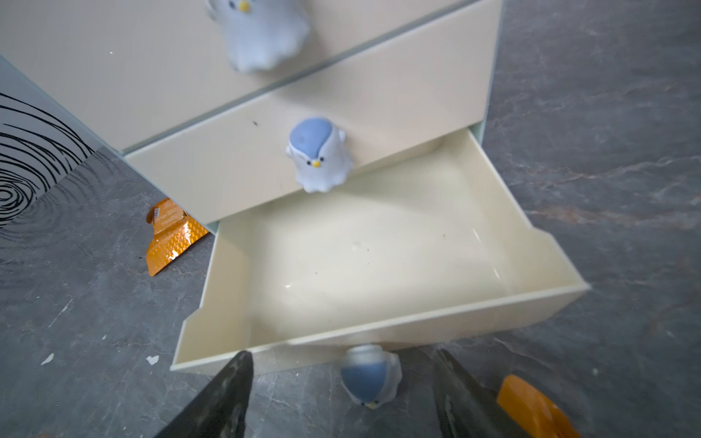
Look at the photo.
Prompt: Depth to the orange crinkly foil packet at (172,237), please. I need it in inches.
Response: 8.9 in.

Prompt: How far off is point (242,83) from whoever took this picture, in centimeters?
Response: 9.9 cm.

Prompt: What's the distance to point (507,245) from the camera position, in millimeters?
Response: 127 mm.

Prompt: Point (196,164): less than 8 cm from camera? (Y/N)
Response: N.

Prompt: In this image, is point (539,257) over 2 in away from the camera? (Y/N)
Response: Y.

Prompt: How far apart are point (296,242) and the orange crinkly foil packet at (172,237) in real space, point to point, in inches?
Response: 5.0 in.

